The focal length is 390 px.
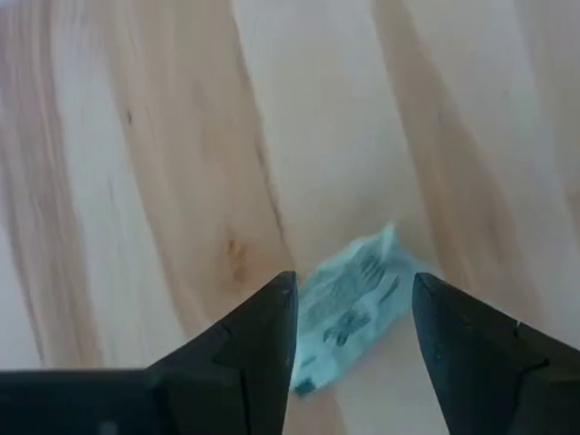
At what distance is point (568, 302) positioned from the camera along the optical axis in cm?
12.4

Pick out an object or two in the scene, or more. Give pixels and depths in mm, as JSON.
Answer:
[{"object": "single Stevia packet", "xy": [348, 308], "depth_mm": 117}]

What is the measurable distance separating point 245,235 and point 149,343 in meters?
0.047

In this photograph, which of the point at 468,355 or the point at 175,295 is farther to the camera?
the point at 175,295

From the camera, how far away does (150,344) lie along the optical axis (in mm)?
129

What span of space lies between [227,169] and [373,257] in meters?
0.054

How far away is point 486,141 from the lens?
12.6 centimetres

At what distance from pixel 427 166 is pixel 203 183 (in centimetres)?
7.3

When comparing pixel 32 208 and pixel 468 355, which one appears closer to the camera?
pixel 468 355

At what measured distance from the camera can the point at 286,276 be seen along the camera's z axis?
104 millimetres

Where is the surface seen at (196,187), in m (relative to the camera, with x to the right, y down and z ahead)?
(-0.030, -0.010, 0.129)

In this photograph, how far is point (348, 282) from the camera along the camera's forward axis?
11.7cm

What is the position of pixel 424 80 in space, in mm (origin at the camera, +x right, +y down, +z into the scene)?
(45, -46, 127)

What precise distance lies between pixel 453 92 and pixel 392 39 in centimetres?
2.7

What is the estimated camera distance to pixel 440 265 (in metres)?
0.126

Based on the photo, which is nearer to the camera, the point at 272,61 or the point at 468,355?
the point at 468,355

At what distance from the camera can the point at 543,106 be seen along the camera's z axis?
4.92 inches

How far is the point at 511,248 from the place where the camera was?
125mm
